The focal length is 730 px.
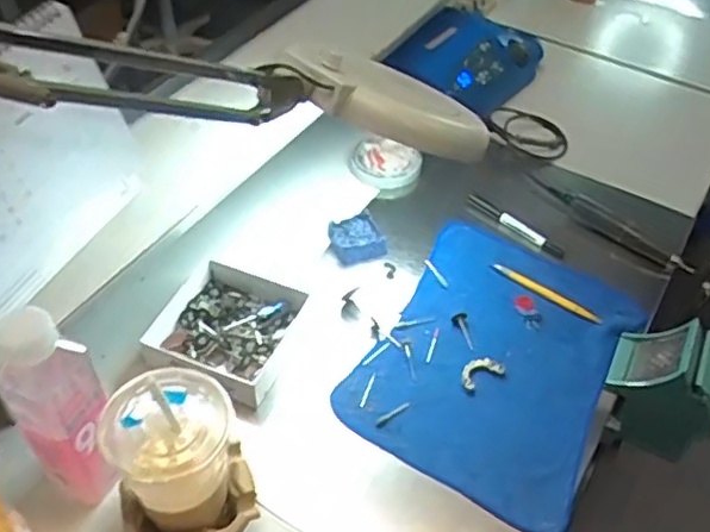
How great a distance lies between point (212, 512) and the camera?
613 millimetres

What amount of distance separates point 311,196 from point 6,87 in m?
0.614

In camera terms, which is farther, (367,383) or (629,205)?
(629,205)

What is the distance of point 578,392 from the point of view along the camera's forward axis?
76.7cm

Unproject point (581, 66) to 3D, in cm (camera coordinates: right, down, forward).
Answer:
(39.2, -34.6, 125.8)

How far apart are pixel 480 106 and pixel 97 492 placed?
74.1 cm

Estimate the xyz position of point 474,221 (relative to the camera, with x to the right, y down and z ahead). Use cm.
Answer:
(15.8, -5.8, 96.2)

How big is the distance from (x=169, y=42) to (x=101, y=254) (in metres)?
1.998

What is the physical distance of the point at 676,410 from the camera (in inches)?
29.16

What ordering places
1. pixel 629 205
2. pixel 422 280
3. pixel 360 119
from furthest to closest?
1. pixel 629 205
2. pixel 422 280
3. pixel 360 119

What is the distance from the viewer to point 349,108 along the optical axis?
65.0 centimetres

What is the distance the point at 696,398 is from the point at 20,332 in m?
0.614

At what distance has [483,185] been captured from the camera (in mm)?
941

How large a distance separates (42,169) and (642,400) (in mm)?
622

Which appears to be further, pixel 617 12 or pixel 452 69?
pixel 617 12

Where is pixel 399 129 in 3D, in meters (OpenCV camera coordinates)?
(0.041, -0.125, 0.665)

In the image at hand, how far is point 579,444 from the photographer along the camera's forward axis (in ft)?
2.393

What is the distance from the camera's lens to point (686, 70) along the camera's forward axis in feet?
4.947

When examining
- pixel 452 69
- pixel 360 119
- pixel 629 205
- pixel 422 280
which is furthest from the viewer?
pixel 452 69

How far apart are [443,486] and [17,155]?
0.480 meters

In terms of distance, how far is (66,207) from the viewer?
67.5 centimetres

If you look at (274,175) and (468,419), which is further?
(274,175)

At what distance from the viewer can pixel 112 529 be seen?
65.1 centimetres
